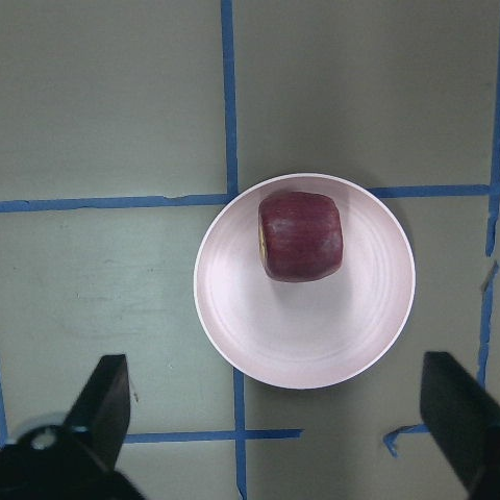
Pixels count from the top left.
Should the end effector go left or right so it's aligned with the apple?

right

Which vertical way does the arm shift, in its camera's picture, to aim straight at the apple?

up

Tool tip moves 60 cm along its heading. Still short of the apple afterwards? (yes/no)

no

